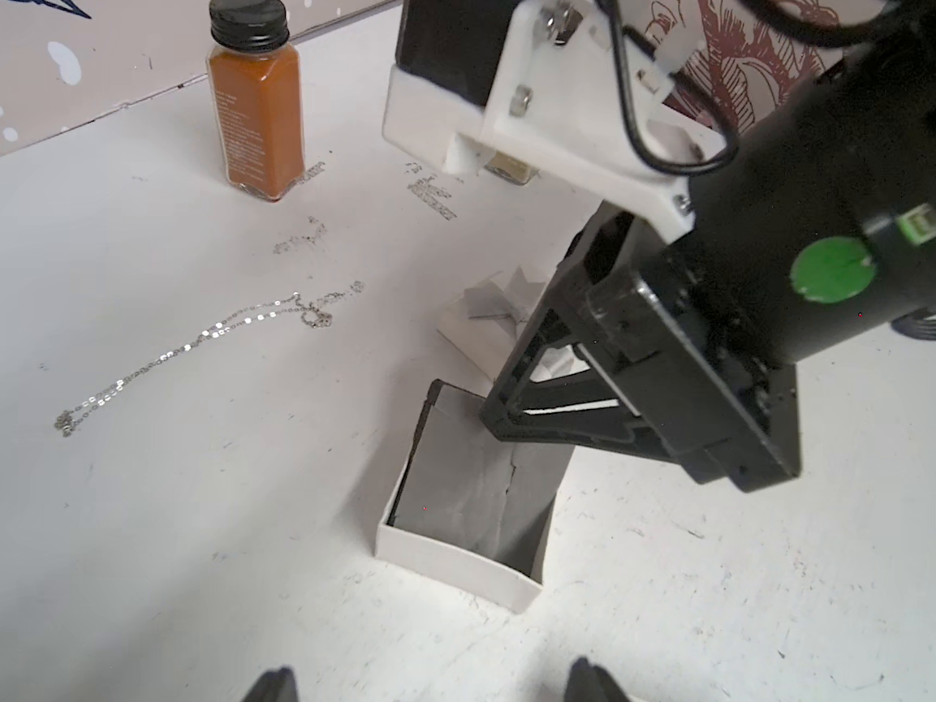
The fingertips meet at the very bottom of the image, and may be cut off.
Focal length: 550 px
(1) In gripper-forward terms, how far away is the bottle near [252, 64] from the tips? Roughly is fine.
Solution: Approx. 29 centimetres.
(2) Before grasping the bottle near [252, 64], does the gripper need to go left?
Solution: yes
